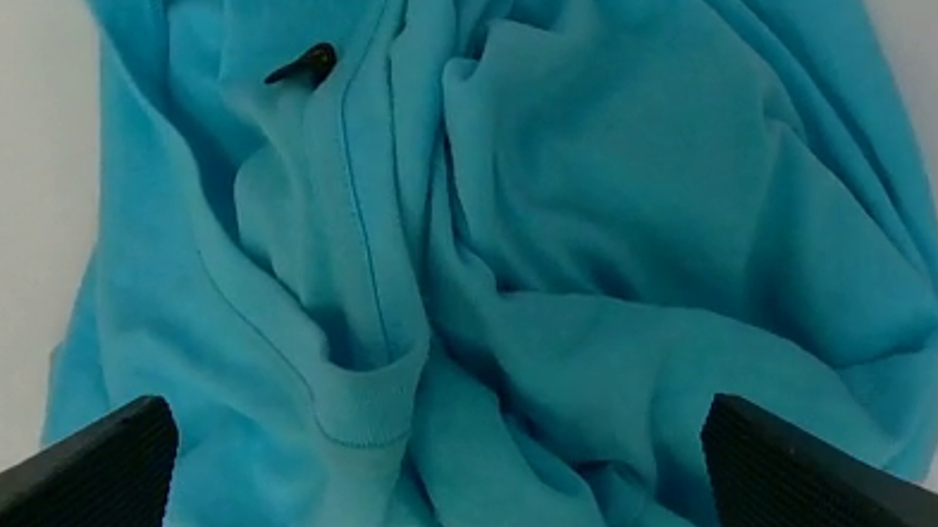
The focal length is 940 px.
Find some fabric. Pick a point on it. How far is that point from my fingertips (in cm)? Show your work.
Where the fingertips would meet: at (432, 420), depth: about 14.9 cm
Fabric: at (595, 182), depth: about 21.6 cm
Ahead = object depth - fingertip depth = 21.6 - 14.9 = 6.7 cm
Right of the fingertips: about 3.7 cm
Down from the fingertips: about -4.6 cm
Straight-line distance = sqrt(ahead^2 + right^2 + down^2) = sqrt(6.7^2 + 3.7^2 + (-4.6)^2) = 8.9 cm
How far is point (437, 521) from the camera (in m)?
0.22
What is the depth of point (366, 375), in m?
0.19
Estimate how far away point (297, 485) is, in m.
0.25
